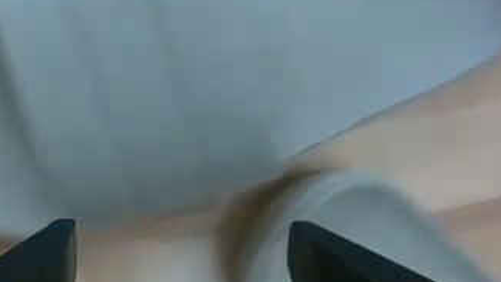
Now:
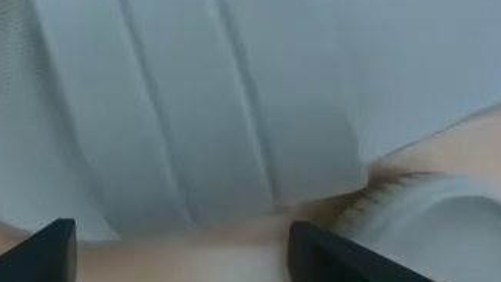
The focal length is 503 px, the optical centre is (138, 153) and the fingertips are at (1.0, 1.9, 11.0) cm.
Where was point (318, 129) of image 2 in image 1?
[240, 129]
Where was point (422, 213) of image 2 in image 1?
[328, 201]
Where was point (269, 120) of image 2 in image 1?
[203, 121]
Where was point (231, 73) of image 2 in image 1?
[170, 81]
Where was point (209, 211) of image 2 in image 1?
[154, 202]
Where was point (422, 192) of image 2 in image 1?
[328, 185]
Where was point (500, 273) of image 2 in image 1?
[395, 250]
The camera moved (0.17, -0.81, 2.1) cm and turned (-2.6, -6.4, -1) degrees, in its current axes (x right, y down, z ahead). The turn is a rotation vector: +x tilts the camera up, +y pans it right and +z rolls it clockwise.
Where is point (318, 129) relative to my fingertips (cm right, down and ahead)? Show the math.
Match in image 1: (240, 129)
Lens distortion: small
Corrected for the turn = (240, 129) rotated by (2.6, 6.4, 1) degrees = (301, 107)
Shift in y = 107 - 129 = -22 px
Pixels from centre = 107 - 153 = -46 px
Depth = (focal length * move down - pixels from centre * move ahead) / shift = (503 * (-0.81) - (-46) * 2.1) / (-22) = (-407.43 - (-96.6)) / (-22) = -310.83 / (-22) = 14.1 cm
Right of the camera = (x - centre x) * depth / focal length = (318 - 138) * 14.1 / 503 = 5.0 cm
Down from the camera = (y - centre y) * depth / focal length = (129 - 153) * 14.1 / 503 = -0.7 cm
From the fingertips = (right, down, depth) - fingertips = (5.0, -0.7, 14.1) - (1.0, 1.9, 11.0) = (4.0, -2.6, 3.1) cm
Between the fingers? no
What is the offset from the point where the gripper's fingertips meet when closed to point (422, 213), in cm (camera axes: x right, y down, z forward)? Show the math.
Match in image 1: (328, 201)
Lens distortion: small
Corrected for the turn = (328, 201) rotated by (2.6, 6.4, 1) degrees = (394, 184)
Shift in y = 184 - 213 = -29 px
Pixels from centre = 184 - 153 = 31 px
Depth = (focal length * move down - pixels from centre * move ahead) / shift = (503 * (-0.81) - 31 * 2.1) / (-29) = (-407.43 - 65.1) / (-29) = -472.53 / (-29) = 16.3 cm
Right of the camera = (x - centre x) * depth / focal length = (422 - 138) * 16.3 / 503 = 9.2 cm
Down from the camera = (y - centre y) * depth / focal length = (213 - 153) * 16.3 / 503 = 1.9 cm
From the fingertips = (right, down, depth) - fingertips = (9.2, 1.9, 16.3) - (1.0, 1.9, 11.0) = (8.2, 0.0, 5.3) cm
Between the fingers? no
